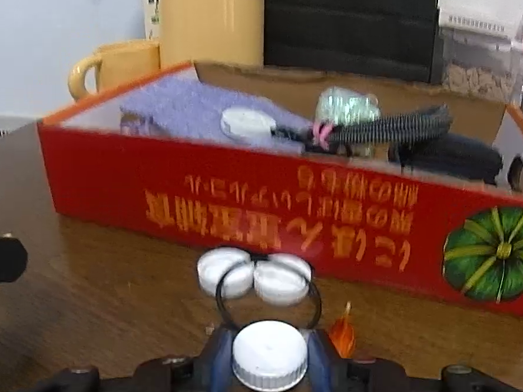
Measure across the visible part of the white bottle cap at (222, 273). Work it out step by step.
Real size ~ 2.9 cm
Edge pixels: (198, 273), (252, 273)
Apparent size = 252 - 198 = 54 px
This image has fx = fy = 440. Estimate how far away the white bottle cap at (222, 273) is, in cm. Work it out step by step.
Depth = focal length * real size / apparent size = 440 * 2.9 / 54 = 23.6 cm
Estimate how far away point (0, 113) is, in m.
1.096
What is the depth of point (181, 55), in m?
0.515
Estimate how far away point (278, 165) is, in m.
0.214
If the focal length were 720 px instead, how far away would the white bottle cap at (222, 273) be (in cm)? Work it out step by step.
Depth = focal length * real size / apparent size = 720 * 2.9 / 54 = 38.7 cm
